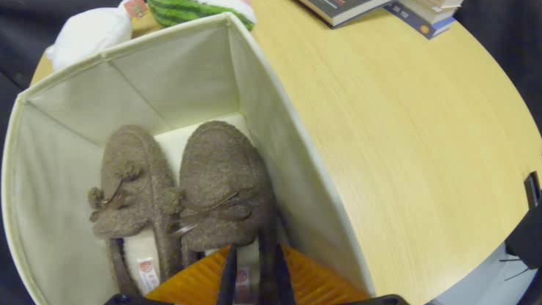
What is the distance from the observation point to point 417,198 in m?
0.259

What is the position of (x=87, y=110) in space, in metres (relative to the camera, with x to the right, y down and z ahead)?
(-0.166, -0.043, 0.162)

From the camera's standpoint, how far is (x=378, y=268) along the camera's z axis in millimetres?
227

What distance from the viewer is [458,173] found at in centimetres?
27.1

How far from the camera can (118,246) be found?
0.566 ft

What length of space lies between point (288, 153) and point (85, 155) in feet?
0.698

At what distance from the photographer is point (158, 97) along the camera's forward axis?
0.192 m

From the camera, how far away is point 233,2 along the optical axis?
246mm

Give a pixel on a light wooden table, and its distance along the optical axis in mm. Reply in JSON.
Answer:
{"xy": [398, 156], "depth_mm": 279}

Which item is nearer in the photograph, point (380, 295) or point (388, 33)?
point (380, 295)

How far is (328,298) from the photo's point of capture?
7.7cm

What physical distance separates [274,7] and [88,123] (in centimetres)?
41.8

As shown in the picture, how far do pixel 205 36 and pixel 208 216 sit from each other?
145 millimetres

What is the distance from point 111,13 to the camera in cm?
24.1

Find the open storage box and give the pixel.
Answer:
(47, 200)

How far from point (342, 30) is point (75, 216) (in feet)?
1.660

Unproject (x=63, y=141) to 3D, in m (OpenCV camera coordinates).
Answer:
(-0.198, -0.010, 0.158)

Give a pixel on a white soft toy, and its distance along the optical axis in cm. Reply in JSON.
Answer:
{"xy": [90, 35], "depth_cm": 22.0}

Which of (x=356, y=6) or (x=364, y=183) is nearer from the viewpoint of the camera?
(x=364, y=183)
